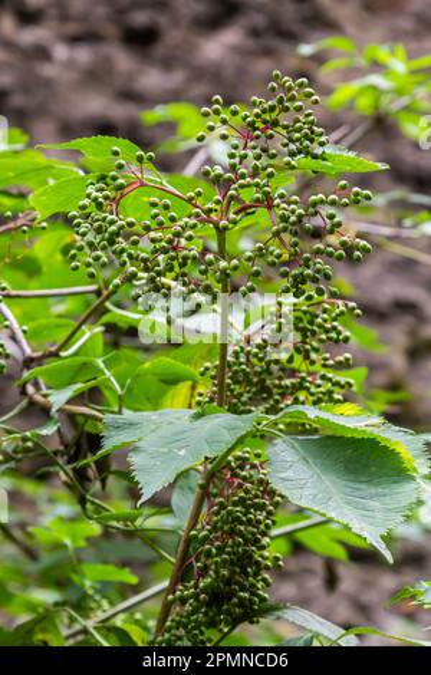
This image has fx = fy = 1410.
Any idea how far the green leaflet at pixel x=171, y=441 is from the thin twig at pixel x=119, y=609? (in millimeters) No need to be exact.
Roughly 312 mm in a straight line.

Before I go further, how long is the unripe berry cluster at pixel x=227, y=556? (in millimeters) No need to be exact.
Looks like 110 mm.

Is the plant stem at pixel x=210, y=471 or the thin twig at pixel x=119, y=609 the nearer one?
It looks like the plant stem is nearer.

